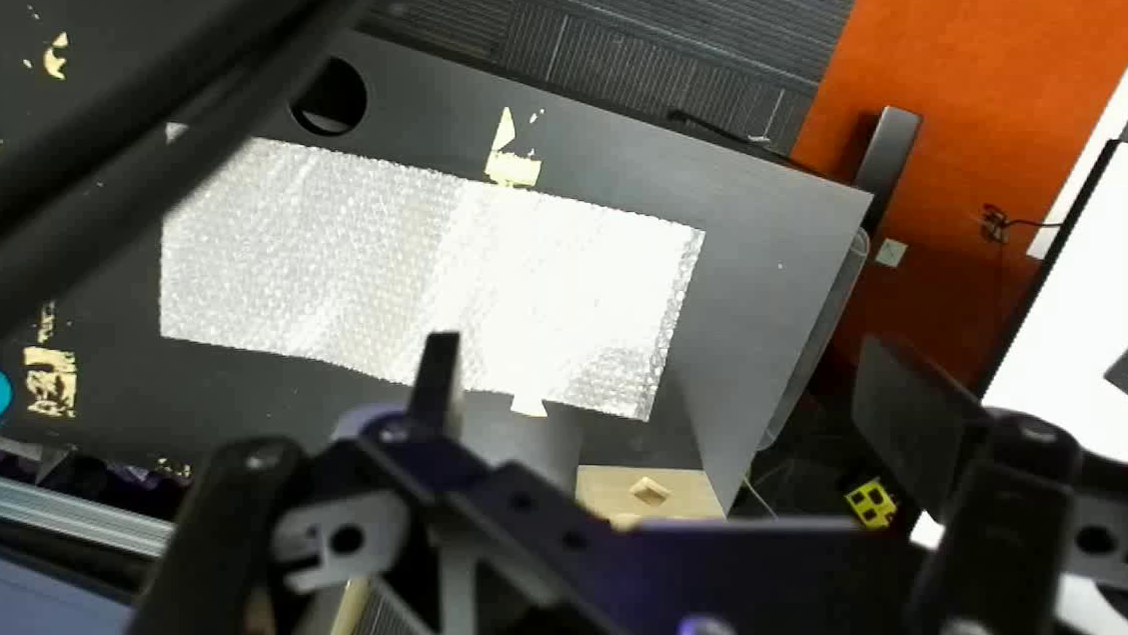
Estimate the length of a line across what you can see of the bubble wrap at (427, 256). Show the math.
Real size: about 21.9 cm
Endpoints: (403, 382), (444, 175)
Size in the image = sqrt((444 - 403)^2 + (382 - 175)^2) = 211 px
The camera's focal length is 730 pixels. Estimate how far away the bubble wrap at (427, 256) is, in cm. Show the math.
Depth = focal length * real size / size in the image = 730 * 21.9 / 211 = 75.8 cm
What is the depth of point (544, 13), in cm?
143.3
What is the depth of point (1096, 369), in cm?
76.8
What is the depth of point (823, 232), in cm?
74.6
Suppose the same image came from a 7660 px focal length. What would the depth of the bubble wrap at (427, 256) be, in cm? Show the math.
Depth = focal length * real size / size in the image = 7660 * 21.9 / 211 = 795.0 cm
